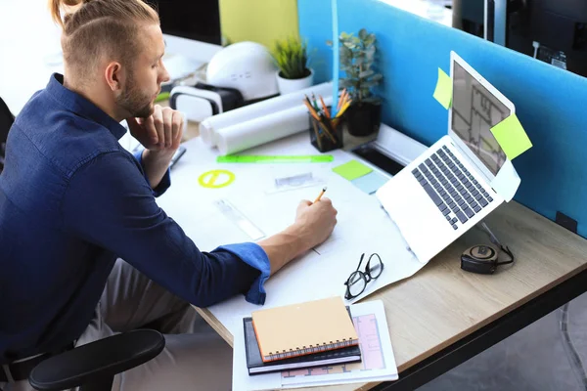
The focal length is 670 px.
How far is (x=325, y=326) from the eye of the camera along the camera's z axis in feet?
3.98

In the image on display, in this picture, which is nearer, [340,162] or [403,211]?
[403,211]

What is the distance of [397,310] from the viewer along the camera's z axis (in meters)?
1.29

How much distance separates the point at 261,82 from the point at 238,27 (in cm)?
47

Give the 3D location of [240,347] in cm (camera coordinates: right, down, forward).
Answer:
(-10, 28, 122)

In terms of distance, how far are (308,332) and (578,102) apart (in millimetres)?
703

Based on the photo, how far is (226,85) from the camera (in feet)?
7.07

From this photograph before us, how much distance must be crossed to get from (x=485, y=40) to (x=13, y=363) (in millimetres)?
1259

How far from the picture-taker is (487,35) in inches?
65.9

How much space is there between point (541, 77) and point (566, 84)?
0.21 feet

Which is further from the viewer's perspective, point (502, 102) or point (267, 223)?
point (267, 223)

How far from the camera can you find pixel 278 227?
157cm

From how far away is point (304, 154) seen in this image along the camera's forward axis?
1.86 m

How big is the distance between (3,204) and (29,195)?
106 millimetres

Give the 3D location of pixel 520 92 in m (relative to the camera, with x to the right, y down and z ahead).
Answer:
(0.49, -0.22, 1.45)

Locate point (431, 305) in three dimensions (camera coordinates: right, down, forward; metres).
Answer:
(0.27, 0.21, 1.29)

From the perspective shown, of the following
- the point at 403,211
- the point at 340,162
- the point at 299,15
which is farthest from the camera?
the point at 299,15

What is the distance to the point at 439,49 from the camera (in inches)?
64.7

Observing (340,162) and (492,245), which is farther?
(340,162)

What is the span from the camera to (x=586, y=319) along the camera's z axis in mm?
2174

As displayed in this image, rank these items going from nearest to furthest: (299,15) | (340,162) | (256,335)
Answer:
(256,335) → (340,162) → (299,15)

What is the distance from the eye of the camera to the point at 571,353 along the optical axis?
6.77 feet

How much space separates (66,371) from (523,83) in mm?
1083
